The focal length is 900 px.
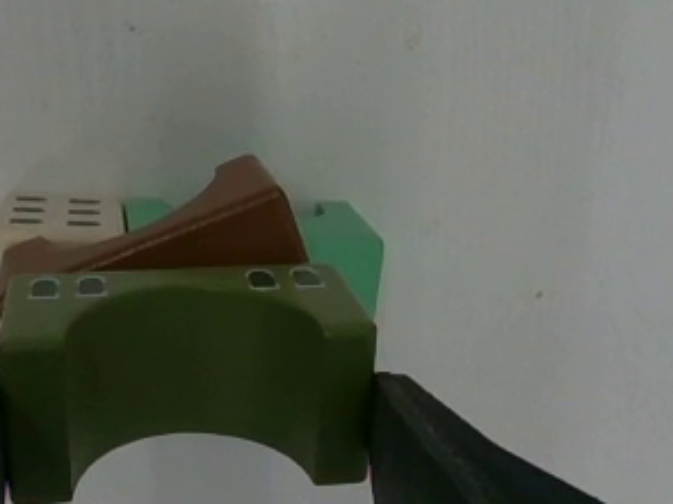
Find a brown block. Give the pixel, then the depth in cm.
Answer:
[201,226], 16.9 cm

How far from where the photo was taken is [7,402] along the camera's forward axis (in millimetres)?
116

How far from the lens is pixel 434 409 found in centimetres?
12.0

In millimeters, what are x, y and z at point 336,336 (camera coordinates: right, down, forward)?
(0, 13, 143)

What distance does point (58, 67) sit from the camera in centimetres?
20.4

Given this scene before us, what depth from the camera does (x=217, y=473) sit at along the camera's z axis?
0.255 meters

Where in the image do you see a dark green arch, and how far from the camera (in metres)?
(188, 366), 0.153 metres

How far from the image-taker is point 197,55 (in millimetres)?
212

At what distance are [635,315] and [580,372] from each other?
22 mm

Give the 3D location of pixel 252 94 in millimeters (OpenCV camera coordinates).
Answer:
(-21, -38, 219)

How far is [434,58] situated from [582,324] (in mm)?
91

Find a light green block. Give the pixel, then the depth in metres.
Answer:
(343, 238), 0.210 metres

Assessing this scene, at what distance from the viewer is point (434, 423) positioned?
11.4 cm

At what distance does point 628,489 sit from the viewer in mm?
293

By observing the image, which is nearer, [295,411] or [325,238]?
[295,411]

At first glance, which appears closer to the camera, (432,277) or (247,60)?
(247,60)

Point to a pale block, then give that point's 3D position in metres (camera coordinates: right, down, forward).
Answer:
(55,215), at (-0.065, -0.008, 0.201)

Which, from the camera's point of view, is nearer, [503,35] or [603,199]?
[503,35]

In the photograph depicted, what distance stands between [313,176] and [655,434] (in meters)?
0.139

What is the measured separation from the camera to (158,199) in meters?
0.222

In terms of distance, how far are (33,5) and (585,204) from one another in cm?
15.2
